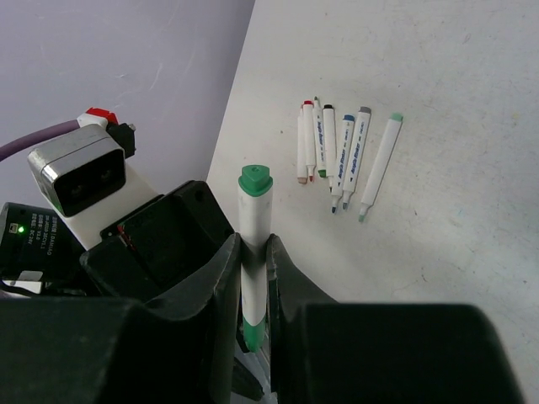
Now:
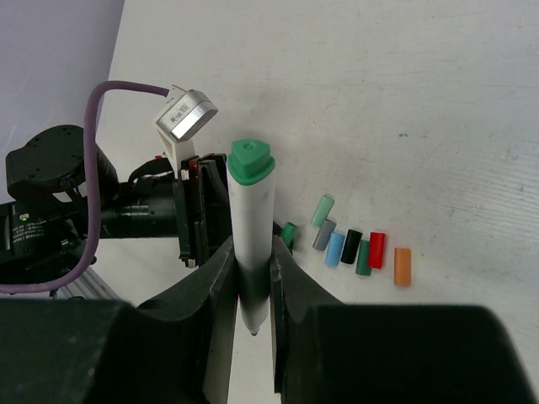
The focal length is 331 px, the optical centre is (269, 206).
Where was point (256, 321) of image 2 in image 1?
moved
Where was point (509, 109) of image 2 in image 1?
out of view
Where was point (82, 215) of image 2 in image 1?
moved
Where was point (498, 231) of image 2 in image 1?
out of view
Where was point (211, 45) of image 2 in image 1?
out of view
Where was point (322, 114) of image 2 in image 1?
out of view
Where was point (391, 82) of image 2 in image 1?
out of view
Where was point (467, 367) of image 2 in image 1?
on the gripper
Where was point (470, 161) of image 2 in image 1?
out of view
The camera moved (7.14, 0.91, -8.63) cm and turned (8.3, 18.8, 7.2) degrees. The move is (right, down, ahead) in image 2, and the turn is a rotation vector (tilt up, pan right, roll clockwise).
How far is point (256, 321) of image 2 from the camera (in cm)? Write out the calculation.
Same point in image 1: it moved, so can't triangulate
Depth by eye ~ 13.8 cm
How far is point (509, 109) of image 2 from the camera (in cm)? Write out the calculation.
Same point in image 1: out of view, so can't triangulate
Depth by eye ~ 23.6 cm
